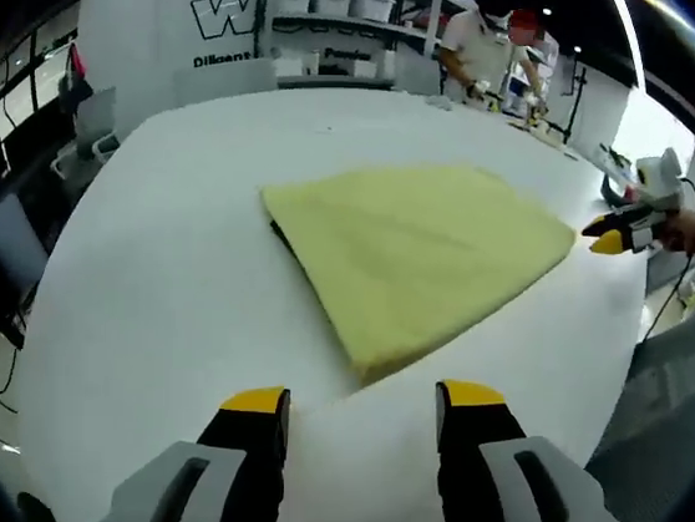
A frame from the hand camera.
1. What is the depth separation between the spot at pixel <145, 259> and the spot at pixel <490, 95>, the farther of the two?
Approximately 87.3cm
2. What is the depth separation between the spot at pixel <397, 398> and the spot at pixel <197, 318>, the farther of the two?
Approximately 2.3cm
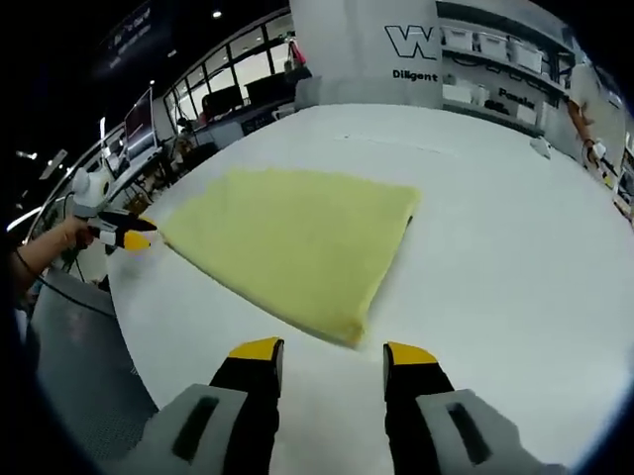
3. What is the depth separation between the spot at pixel <358, 387> and the spot at pixel <369, 315>, the farther of the two?
Approximately 3.7cm
4. What is the depth separation between the spot at pixel <297, 332> and the spot at pixel <299, 270>, the farther of the two?
Approximately 4.2cm
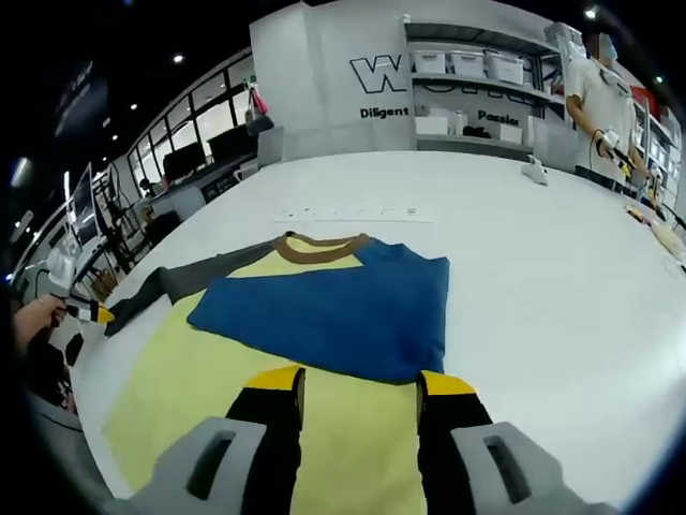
5. What is the depth separation between the spot at pixel <396, 337> and the spot at pixel <347, 104>, the farther of the two?
Approximately 181.3cm
6. What is the depth separation between the spot at pixel <244, 344> and the spot at pixel <360, 196>, the farther of the two?
Approximately 25.4cm
